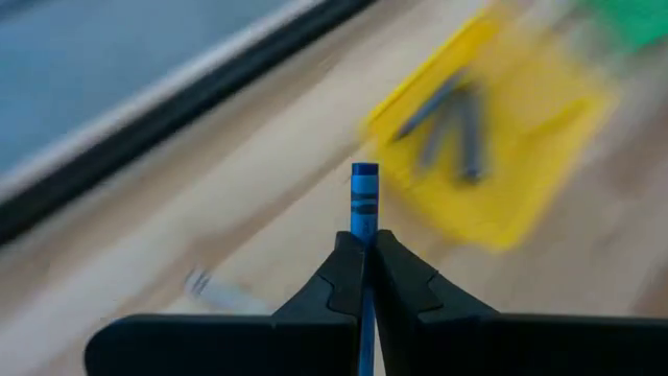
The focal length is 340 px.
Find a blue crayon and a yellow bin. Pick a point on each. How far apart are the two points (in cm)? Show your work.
Blue crayon: at (365, 170), depth ≈ 9.9 cm
Yellow bin: at (548, 103), depth ≈ 28.6 cm
Gap across the image ≈ 18.5 cm
Depth gap = 28.6 - 9.9 = 18.7 cm
Distance = sqrt(gap across the image^2 + depth gap^2) = sqrt(18.5^2 + 18.7^2) = 26.3 cm
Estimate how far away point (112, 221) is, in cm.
21.9
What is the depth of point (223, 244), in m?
0.223
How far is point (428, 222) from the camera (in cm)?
24.3
